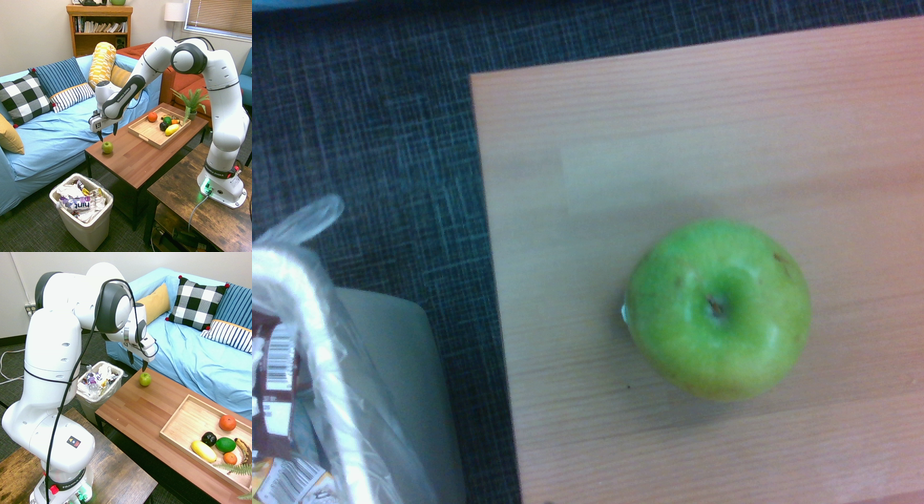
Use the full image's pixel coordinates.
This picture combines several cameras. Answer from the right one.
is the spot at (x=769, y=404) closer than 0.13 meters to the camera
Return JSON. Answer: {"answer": false}
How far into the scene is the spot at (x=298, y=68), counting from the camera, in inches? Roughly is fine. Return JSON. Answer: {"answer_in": 28}
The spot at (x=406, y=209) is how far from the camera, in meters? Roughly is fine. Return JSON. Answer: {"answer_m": 0.70}
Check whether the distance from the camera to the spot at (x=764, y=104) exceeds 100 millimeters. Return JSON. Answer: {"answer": true}
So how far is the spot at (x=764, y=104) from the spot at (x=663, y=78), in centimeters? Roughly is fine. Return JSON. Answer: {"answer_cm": 5}
